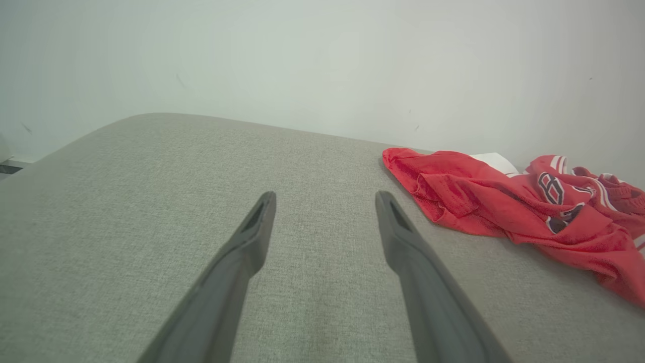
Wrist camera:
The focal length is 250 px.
(1) What is the Euclidean distance between the surface at (237, 186) and the garment near (504, 201)? Give it in meters. Leave out the unit.
Solution: 0.288
(2) Let me know how far beyond the garment near (504, 201) the surface at (116, 26) sits along the viewing direction. Give it in meters. Leave out the unit.
Solution: 0.244
(3) Work out how far the surface at (503, 285) is from the camera's viewpoint. Give it in meters. Leave out the unit.
Solution: 0.219
